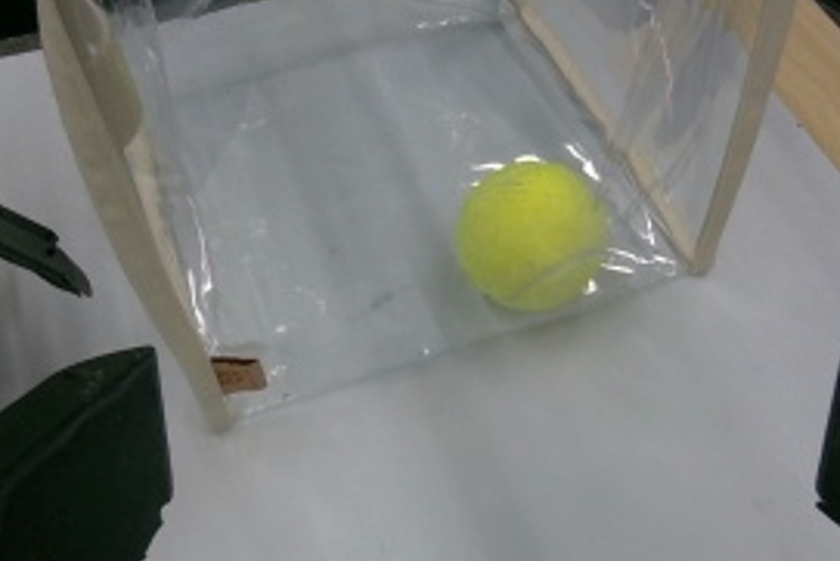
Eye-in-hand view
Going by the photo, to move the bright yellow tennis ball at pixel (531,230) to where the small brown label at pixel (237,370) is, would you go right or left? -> Left
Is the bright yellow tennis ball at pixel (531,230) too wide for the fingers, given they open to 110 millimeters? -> Nope
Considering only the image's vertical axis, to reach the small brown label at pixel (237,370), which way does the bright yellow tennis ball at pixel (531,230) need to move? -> Down
